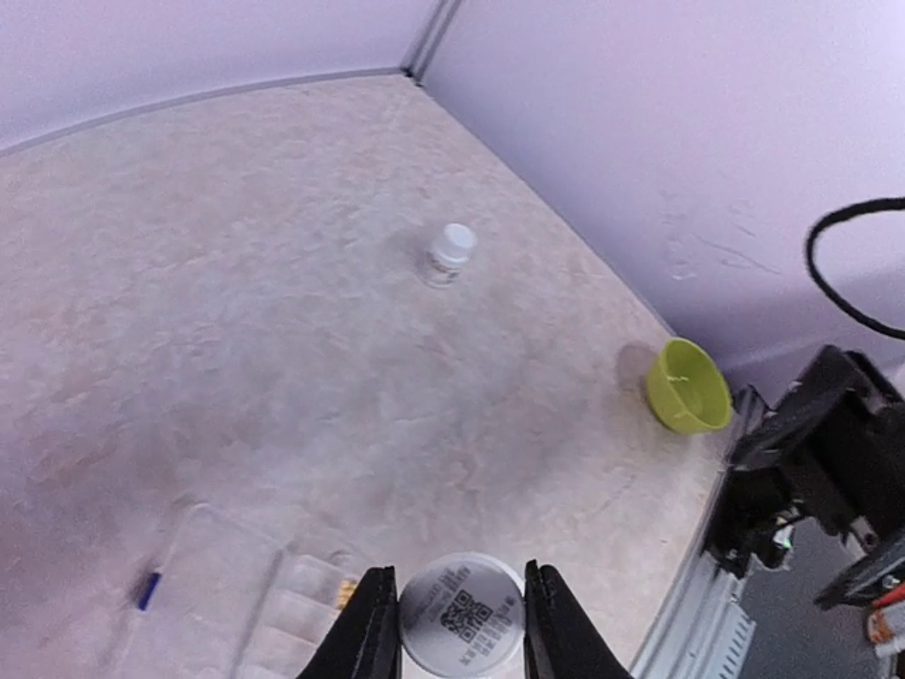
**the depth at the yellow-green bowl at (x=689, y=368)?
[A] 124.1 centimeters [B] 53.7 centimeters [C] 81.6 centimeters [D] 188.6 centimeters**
[B]

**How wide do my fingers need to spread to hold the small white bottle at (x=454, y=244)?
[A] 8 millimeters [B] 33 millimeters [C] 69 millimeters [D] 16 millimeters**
[B]

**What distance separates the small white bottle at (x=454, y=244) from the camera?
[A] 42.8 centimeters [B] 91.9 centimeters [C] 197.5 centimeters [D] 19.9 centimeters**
[A]

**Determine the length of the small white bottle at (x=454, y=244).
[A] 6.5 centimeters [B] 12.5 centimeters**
[A]

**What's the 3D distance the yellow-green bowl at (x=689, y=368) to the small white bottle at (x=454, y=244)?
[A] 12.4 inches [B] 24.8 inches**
[A]

